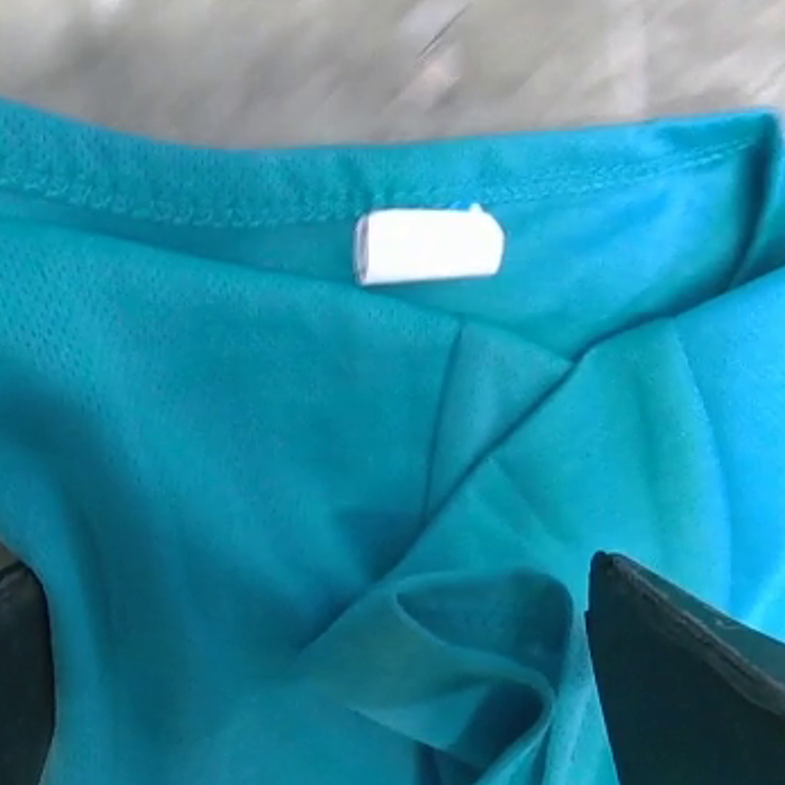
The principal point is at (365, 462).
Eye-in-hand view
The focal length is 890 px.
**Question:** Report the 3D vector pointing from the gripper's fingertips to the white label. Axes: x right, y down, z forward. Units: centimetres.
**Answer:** (1.2, -5.7, 1.1)

